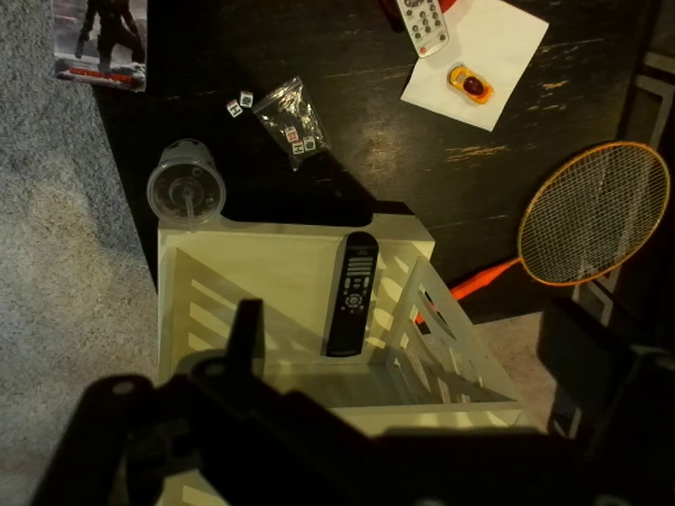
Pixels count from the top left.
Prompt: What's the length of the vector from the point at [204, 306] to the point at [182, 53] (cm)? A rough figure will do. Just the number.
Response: 36

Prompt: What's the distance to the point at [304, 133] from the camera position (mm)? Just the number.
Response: 761

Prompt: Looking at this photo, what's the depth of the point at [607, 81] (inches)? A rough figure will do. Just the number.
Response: 33

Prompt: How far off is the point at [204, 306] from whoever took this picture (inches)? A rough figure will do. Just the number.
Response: 30

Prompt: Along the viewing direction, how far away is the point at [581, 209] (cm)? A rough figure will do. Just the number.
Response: 96

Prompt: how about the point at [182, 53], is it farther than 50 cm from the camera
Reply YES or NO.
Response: YES.

